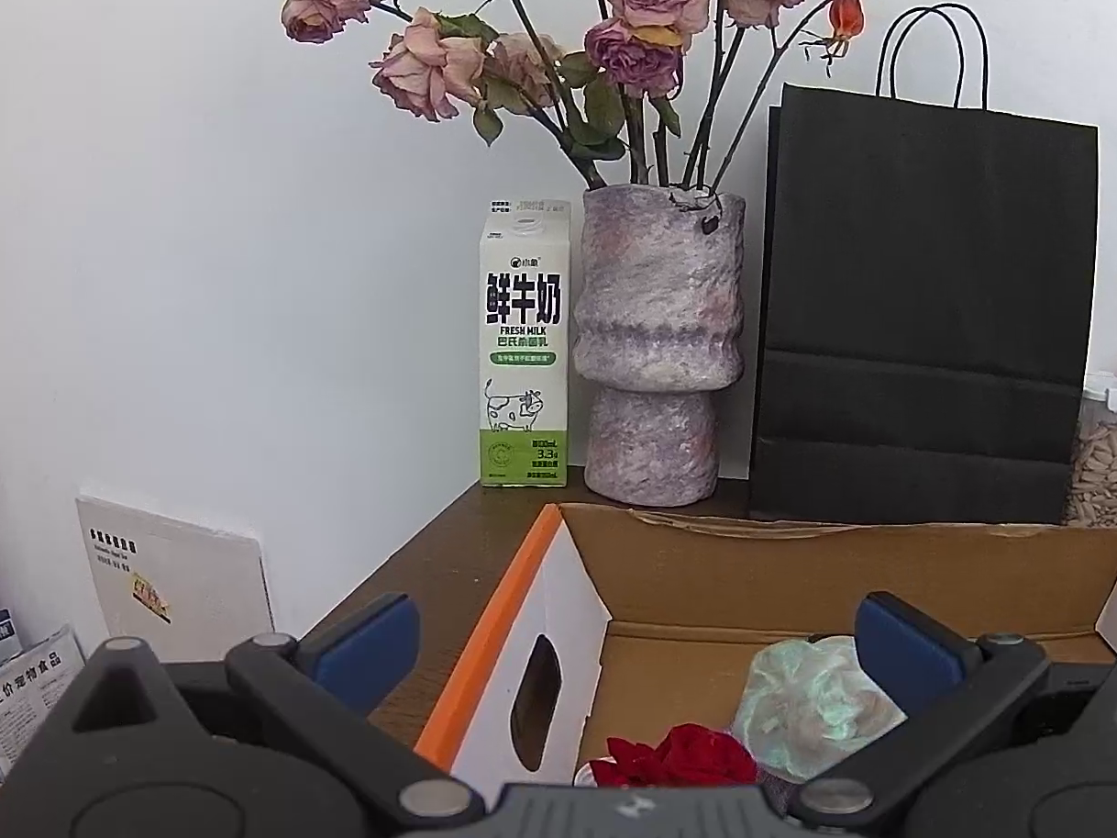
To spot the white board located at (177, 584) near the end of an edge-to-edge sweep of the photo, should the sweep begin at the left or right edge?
right
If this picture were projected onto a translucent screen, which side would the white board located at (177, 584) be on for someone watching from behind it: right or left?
right
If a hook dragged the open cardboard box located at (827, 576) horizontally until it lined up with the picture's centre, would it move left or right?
left
